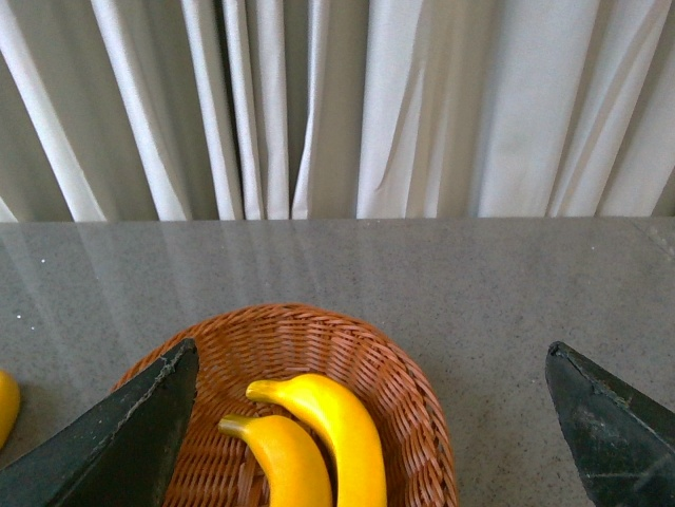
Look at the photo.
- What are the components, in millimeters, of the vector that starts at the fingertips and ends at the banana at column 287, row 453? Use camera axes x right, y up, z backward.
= -41, -106, -176
